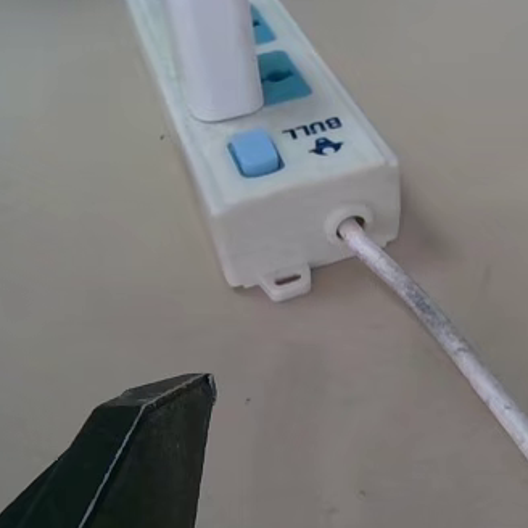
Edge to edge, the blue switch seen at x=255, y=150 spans 0.5 inches.
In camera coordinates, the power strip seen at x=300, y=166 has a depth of 7.4 inches.
